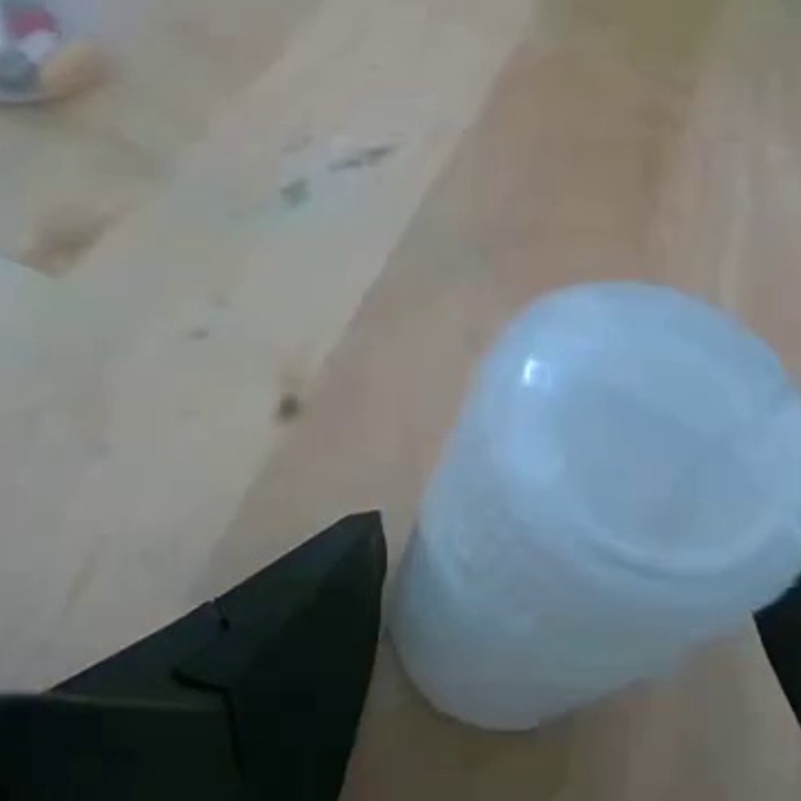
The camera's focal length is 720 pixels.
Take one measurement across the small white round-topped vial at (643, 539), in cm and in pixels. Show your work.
Real size ≈ 3.6 cm
Endpoints: (445, 447), (772, 600)
Size in pixels = √((772 − 445)² + (600 − 447)²) = 361 px
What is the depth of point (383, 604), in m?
0.110
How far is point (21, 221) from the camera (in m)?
0.128
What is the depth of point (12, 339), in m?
0.117
